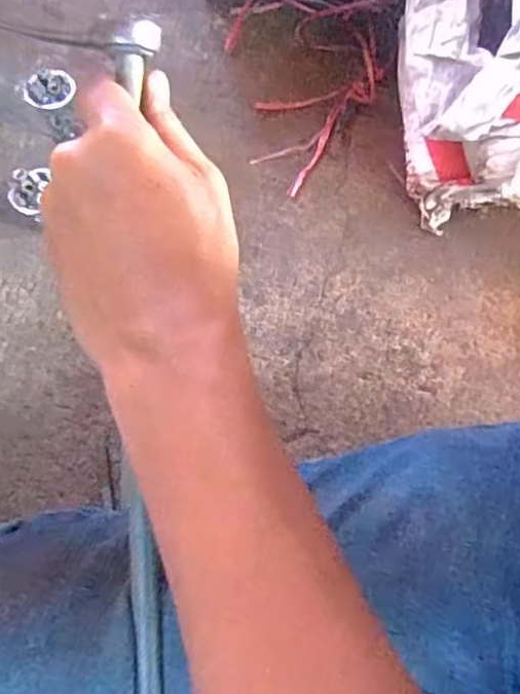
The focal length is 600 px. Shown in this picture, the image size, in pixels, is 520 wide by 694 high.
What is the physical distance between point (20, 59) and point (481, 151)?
77.8 centimetres

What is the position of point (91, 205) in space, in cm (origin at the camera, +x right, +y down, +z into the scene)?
(-6.3, -5.4, 22.2)

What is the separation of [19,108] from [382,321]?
0.699 metres

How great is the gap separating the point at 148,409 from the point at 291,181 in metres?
0.727

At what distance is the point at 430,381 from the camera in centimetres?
76.0

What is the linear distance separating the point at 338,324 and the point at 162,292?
1.952 feet

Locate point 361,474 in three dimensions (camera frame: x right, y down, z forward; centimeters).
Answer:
(6.0, 7.4, 36.5)

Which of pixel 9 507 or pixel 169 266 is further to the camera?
pixel 9 507

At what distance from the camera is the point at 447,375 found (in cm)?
76.2

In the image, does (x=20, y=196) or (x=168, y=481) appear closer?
(x=168, y=481)

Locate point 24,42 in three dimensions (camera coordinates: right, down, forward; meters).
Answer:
(-0.407, -0.525, 0.991)

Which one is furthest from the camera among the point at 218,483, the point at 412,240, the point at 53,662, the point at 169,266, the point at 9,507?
the point at 412,240

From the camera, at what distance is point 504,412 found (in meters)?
0.742

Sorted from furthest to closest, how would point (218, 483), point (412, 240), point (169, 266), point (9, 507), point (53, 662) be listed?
1. point (412, 240)
2. point (9, 507)
3. point (53, 662)
4. point (169, 266)
5. point (218, 483)

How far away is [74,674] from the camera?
0.278 m

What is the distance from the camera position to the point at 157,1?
3.387ft

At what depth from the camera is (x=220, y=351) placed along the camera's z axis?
21.5 cm

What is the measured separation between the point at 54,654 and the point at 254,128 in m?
0.812

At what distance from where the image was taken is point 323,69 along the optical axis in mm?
939

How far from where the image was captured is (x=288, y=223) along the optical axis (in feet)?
2.790

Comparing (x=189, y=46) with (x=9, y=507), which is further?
(x=189, y=46)

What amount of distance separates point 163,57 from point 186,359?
3.093 feet

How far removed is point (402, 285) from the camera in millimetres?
813
